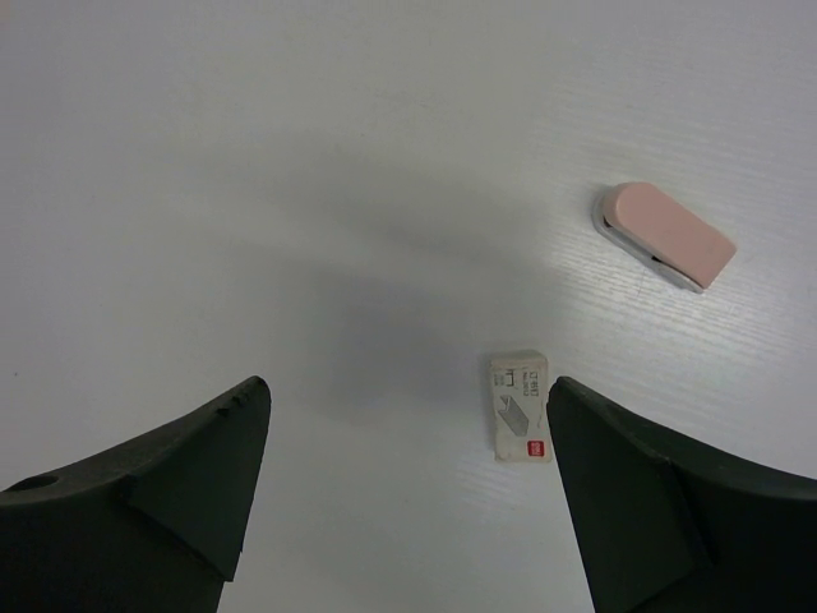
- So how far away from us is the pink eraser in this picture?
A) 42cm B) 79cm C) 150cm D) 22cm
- D
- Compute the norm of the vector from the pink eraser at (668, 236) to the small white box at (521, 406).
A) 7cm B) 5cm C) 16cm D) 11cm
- D
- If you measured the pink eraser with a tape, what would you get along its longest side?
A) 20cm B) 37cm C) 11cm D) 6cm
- D
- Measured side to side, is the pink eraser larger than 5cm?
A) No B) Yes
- A
